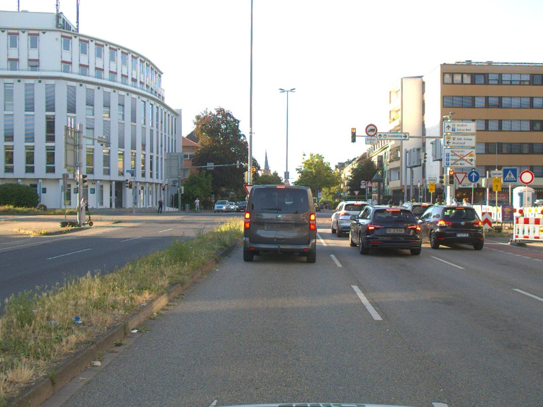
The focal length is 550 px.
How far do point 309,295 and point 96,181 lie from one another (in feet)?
224

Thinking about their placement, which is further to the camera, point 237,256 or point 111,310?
point 237,256

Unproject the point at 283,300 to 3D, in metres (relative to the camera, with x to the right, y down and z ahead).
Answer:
(0.20, 1.45, 8.60)

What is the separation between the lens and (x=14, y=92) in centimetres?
6780

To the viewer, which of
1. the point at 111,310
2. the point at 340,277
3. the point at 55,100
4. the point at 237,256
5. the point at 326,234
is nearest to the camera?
the point at 111,310

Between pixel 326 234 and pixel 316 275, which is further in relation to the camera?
pixel 326 234

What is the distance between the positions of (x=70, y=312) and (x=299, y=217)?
7.45 metres

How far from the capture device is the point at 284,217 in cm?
1334

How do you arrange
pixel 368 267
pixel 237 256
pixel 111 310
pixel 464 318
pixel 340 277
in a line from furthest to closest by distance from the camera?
1. pixel 237 256
2. pixel 368 267
3. pixel 340 277
4. pixel 464 318
5. pixel 111 310

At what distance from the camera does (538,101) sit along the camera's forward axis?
69303 mm

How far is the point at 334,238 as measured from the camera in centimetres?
2302

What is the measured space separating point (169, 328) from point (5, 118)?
6968cm

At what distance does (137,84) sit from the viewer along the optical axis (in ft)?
264

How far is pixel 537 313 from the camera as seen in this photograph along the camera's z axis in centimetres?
764

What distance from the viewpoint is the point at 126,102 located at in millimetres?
75541

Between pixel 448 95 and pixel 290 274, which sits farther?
pixel 448 95

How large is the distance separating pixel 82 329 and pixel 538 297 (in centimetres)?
718

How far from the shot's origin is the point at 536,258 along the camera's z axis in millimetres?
15597

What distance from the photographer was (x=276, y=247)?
13.2 m

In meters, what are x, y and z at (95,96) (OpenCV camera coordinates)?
(-22.61, -13.18, 71.29)

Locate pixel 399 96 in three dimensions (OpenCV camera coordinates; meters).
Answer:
(18.12, -14.38, 76.75)

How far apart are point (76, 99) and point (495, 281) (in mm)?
66857

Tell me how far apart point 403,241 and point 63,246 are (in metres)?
11.7
